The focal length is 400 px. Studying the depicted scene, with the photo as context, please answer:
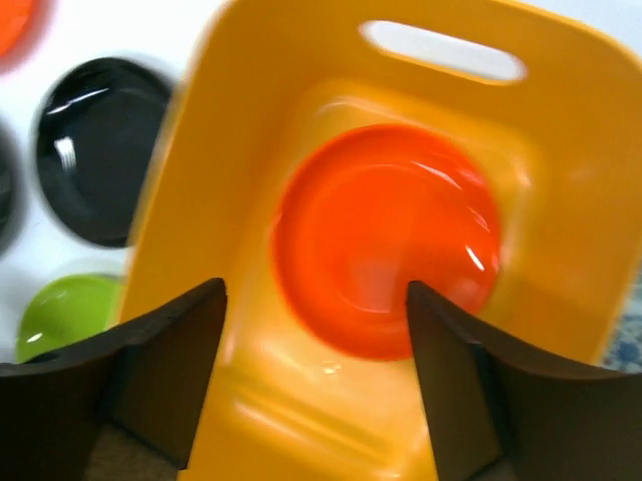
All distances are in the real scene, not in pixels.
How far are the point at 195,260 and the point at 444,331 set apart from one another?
0.602 feet

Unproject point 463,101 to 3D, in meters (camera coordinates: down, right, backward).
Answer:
(-0.083, 0.081, -0.238)

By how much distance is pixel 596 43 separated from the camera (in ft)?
0.495

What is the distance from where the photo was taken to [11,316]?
0.362 m

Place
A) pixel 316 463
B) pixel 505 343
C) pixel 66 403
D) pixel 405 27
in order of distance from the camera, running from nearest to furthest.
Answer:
pixel 66 403 → pixel 505 343 → pixel 405 27 → pixel 316 463

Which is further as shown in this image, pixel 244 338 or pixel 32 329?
pixel 32 329

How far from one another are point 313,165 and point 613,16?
0.210 meters

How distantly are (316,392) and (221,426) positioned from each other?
0.270ft

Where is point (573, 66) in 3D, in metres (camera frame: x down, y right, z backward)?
(-0.074, 0.105, -0.168)

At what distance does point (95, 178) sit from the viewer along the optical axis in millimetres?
327

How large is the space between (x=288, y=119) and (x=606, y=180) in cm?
19.3

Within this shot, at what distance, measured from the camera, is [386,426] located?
29.0 cm

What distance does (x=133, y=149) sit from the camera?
0.317m

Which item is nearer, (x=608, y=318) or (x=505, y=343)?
(x=505, y=343)

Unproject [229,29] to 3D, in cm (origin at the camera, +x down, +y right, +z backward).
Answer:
(-10.1, -4.9, -18.9)

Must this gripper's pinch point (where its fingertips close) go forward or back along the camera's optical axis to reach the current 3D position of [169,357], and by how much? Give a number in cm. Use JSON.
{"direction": "back", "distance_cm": 5.0}

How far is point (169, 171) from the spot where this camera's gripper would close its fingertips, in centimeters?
10.1

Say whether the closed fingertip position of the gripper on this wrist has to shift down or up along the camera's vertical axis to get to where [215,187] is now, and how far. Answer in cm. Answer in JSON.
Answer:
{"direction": "up", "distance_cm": 4.9}

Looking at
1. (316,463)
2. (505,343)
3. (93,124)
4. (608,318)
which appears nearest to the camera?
(505,343)

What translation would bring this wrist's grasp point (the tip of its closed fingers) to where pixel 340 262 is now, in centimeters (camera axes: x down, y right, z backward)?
(-0.2, 1.3, -12.8)

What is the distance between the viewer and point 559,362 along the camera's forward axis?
0.074 metres

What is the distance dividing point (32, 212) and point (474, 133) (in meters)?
0.376

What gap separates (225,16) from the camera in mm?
182

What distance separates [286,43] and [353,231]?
0.126m

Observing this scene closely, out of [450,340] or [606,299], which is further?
[606,299]

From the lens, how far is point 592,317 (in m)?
0.167

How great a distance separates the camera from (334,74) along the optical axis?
0.262 metres
